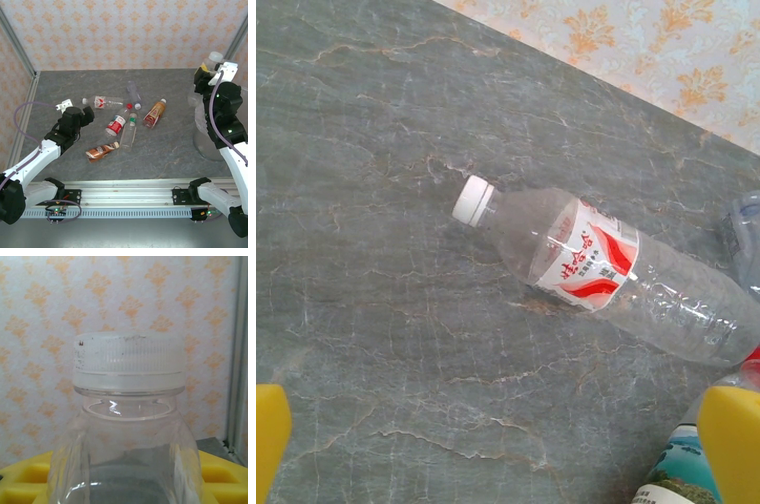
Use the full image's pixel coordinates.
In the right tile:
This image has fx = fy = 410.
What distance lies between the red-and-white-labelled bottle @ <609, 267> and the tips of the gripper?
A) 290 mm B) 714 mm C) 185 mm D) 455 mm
C
